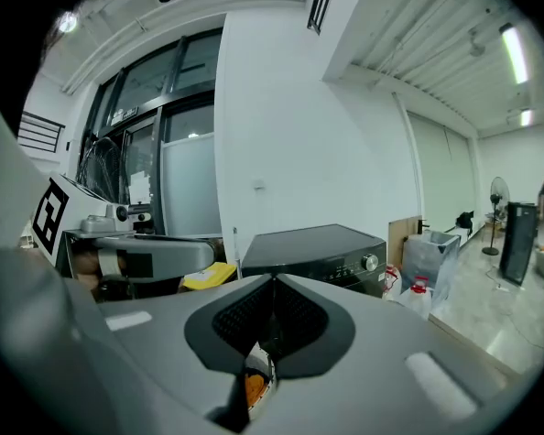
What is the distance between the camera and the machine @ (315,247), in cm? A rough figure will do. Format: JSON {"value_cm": 57}
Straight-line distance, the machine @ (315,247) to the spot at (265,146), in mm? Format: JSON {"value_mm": 991}
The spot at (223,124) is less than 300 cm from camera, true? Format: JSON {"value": true}
